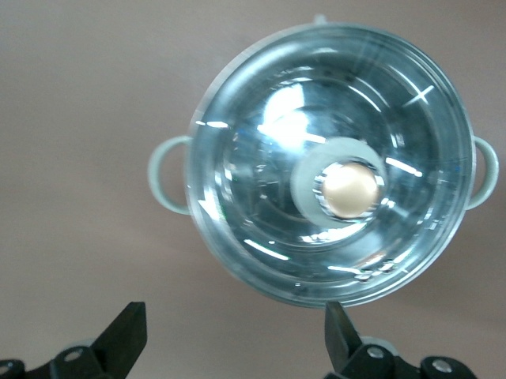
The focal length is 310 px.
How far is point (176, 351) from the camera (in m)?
0.442
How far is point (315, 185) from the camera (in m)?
0.211
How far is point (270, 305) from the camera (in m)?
0.428
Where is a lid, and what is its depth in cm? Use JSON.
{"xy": [329, 163], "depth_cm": 20.7}
